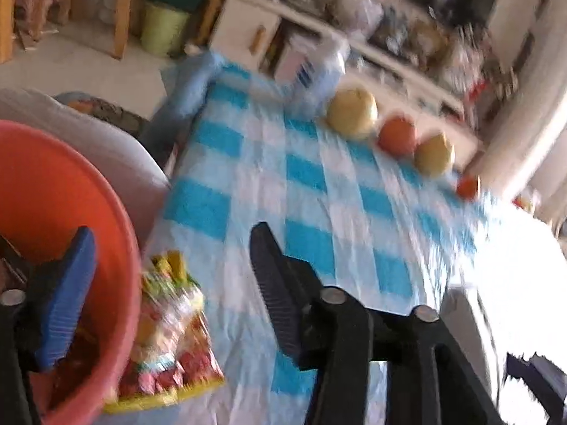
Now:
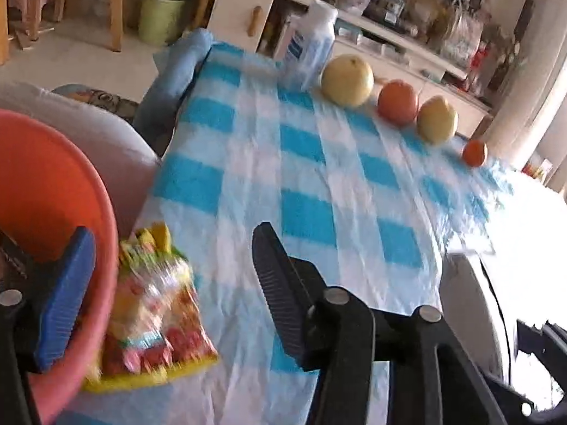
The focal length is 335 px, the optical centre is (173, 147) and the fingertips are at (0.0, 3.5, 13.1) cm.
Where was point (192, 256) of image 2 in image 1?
[203, 282]
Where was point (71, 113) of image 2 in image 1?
[82, 128]
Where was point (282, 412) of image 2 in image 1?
out of view
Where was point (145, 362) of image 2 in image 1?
[158, 383]
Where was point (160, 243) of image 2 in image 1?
[176, 270]
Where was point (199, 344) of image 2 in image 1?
[207, 367]
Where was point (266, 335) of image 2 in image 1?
[268, 360]
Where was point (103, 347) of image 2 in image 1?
[124, 372]
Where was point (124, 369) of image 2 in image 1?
[139, 391]
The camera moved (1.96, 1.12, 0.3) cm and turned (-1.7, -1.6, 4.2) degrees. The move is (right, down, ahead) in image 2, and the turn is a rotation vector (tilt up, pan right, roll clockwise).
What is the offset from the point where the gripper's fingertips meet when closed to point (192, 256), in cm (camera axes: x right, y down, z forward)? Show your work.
Same point in image 1: (203, 282)
Lens distortion: small
Corrected for the turn = (203, 282) rotated by (1.7, 1.6, -4.2) degrees = (221, 268)
Shift in x = 221 - 192 = 29 px
Pixels from centre = 221 - 173 = 48 px
Depth = (focal length * move right - pixels from centre * move ahead) / shift = (335 * 1.96 - 48 * 0.3) / 29 = (656.6 - 14.4) / 29 = 642.2 / 29 = 22.1 cm
Right of the camera ~ 1.3 cm
Down from the camera ~ 7.5 cm
From the fingertips = (right, down, depth) - fingertips = (1.3, 7.5, 22.1) - (0.0, 3.5, 13.1) = (1.3, 4.0, 9.0) cm
If I closed now, would that point be between the fingertips? no
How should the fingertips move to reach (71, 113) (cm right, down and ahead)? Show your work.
Same point in image 1: (82, 128)
Lens distortion: too large to triangulate
Estimated depth ~ 29.8 cm
Right of the camera ~ -9.4 cm
Down from the camera ~ -3.1 cm
From the fingertips = (right, down, depth) - fingertips = (-9.4, -3.1, 29.8) - (0.0, 3.5, 13.1) = (-9.4, -6.6, 16.7) cm
If I closed now, would that point be between the fingertips? no
